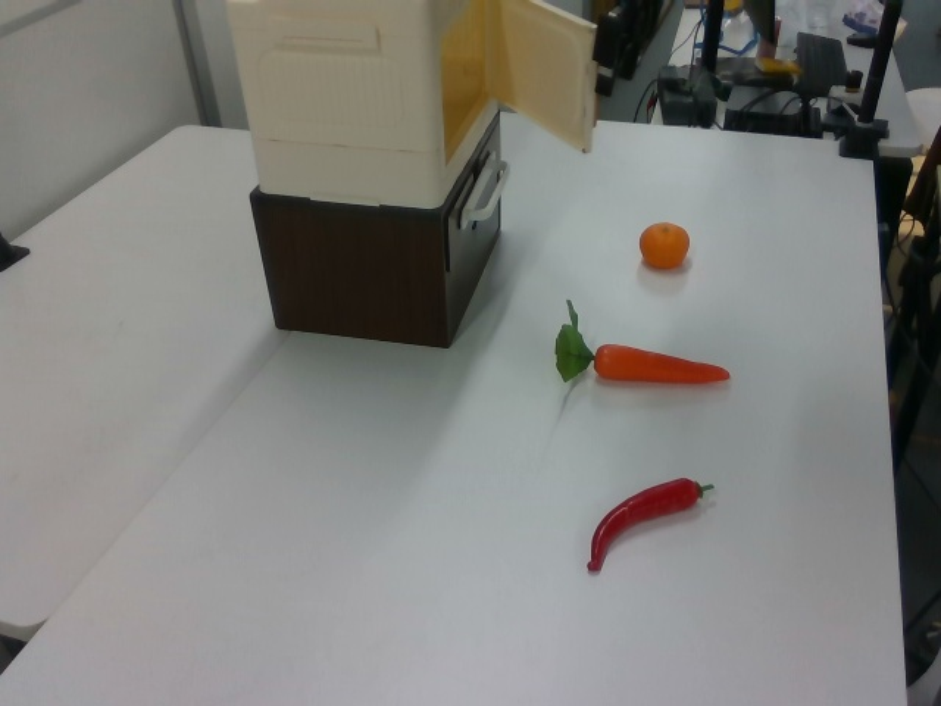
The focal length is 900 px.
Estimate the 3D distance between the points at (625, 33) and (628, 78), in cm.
9.0
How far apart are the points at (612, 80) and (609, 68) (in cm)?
1.8
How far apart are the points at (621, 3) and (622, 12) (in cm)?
1.5
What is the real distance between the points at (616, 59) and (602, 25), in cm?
4.5
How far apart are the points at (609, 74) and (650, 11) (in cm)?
8.3
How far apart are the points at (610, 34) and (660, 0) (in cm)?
12.1
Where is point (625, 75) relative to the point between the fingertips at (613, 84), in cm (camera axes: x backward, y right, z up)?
-1.6, 1.7, 1.6
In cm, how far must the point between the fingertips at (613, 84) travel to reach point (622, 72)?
2.9
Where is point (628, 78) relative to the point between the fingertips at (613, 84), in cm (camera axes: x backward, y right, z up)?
-1.6, 2.1, 1.2
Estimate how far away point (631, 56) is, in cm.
110.2
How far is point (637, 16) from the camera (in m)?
1.022
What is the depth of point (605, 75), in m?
1.059
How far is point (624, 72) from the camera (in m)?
1.118
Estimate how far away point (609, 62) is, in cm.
102.9
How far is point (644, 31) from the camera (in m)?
1.067
